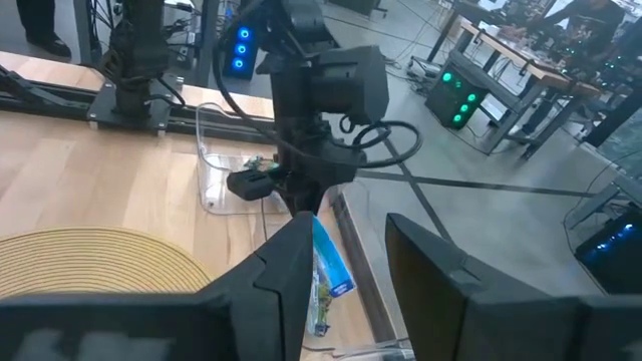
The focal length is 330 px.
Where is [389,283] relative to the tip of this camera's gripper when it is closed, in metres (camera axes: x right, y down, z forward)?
(0.093, 0.139, 0.381)

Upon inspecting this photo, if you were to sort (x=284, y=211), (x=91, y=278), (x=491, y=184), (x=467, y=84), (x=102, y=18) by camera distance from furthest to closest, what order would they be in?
1. (x=467, y=84)
2. (x=491, y=184)
3. (x=102, y=18)
4. (x=284, y=211)
5. (x=91, y=278)

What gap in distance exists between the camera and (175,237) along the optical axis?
0.453m

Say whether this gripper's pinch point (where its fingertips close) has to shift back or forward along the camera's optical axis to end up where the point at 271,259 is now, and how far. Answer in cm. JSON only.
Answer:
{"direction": "back", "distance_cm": 3.7}

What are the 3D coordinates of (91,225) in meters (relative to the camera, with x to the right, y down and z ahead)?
(-0.303, 0.061, 0.425)

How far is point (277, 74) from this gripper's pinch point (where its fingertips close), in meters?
0.282

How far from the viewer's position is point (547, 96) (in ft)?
9.781

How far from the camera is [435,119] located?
339.5cm

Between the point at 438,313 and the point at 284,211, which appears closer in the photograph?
the point at 438,313

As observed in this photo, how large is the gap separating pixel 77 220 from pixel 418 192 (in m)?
2.135

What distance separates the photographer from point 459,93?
10.546ft

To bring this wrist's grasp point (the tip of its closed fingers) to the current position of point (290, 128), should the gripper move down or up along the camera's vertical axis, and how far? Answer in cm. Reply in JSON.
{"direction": "up", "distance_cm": 7.6}

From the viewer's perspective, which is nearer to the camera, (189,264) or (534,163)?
(189,264)

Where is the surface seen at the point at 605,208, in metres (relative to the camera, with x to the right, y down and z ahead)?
(2.204, 0.225, 2.488)

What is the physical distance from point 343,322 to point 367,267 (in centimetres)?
10.0

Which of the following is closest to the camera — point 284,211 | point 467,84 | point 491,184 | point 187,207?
point 187,207

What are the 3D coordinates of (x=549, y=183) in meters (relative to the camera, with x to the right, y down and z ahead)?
(2.212, 0.037, 3.117)

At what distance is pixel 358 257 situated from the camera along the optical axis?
0.522m

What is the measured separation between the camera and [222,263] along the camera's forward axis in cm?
44.8

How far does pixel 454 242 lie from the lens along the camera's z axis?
6.605 ft

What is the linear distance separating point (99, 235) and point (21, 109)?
0.297m

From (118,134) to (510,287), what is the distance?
64.4 centimetres

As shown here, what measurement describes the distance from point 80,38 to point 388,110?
8.019 feet

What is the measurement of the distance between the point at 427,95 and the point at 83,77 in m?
3.573

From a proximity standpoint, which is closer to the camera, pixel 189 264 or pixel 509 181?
pixel 189 264

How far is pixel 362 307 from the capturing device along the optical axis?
0.462 metres

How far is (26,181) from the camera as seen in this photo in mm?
443
